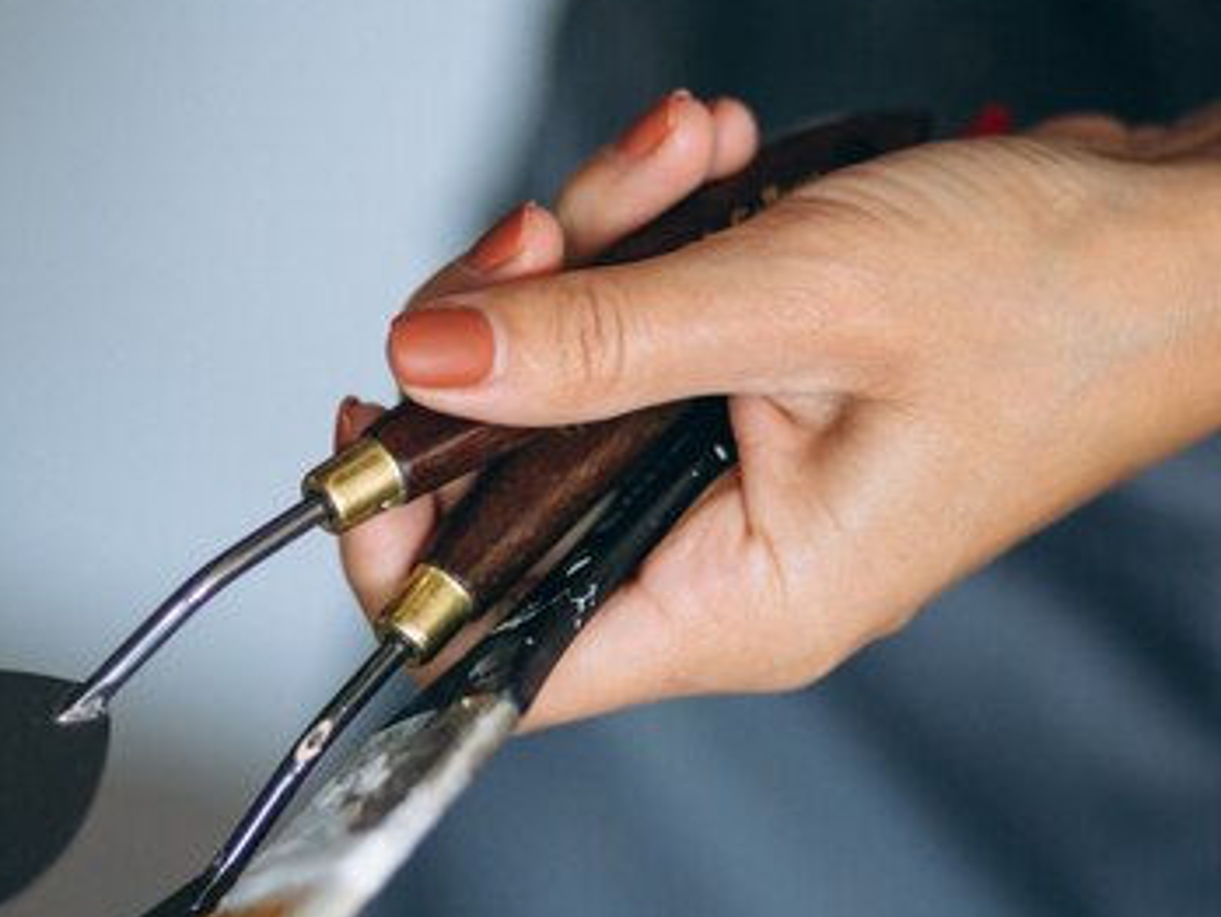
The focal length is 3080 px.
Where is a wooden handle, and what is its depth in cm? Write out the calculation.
Pixel: (666, 232)
Endpoints: (351, 519), (911, 113)
Size in pixels = √((911 − 351)² + (519 − 113)²) = 692 px
Actual size ≈ 9.6 cm
Depth = focal length × actual size / size in pixels = 3080 × 9.6 / 692 = 42.7 cm
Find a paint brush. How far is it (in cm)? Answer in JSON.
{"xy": [386, 796], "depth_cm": 34.9}
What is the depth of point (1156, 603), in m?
0.493
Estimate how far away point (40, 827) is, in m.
0.362
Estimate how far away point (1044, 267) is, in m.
0.421
